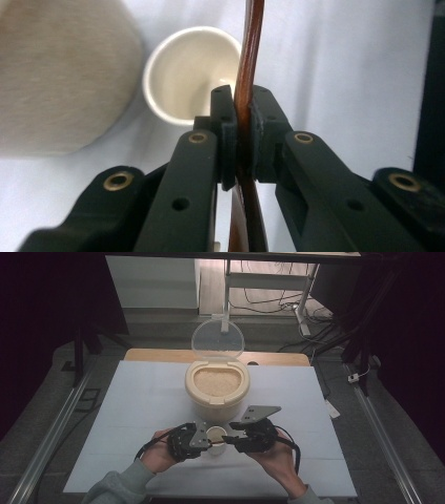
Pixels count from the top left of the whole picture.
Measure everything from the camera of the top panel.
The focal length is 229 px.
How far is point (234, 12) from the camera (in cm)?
21.8
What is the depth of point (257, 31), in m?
0.094
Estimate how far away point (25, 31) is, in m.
0.108
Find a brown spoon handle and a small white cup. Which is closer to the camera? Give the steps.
Brown spoon handle: at (247, 63), depth ≈ 9.9 cm
Small white cup: at (191, 74), depth ≈ 17.4 cm
Depths: 9.9 < 17.4
Answer: brown spoon handle
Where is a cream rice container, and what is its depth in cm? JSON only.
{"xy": [58, 79], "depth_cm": 13.3}
